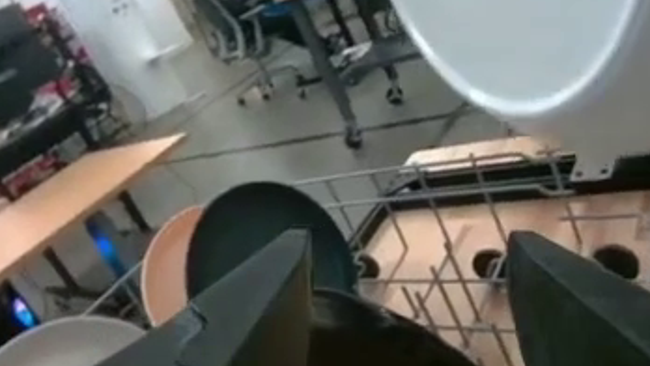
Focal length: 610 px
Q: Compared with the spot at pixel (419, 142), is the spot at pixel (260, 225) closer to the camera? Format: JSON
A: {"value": true}
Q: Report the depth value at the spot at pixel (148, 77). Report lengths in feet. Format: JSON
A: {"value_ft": 17.8}
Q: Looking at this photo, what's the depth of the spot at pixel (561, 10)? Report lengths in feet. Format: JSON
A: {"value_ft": 0.7}
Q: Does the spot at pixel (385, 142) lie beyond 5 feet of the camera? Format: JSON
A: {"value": true}
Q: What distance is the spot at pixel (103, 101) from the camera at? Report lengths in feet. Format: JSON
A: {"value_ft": 10.0}
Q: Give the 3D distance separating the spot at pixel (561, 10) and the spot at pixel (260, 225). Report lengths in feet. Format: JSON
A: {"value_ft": 1.5}
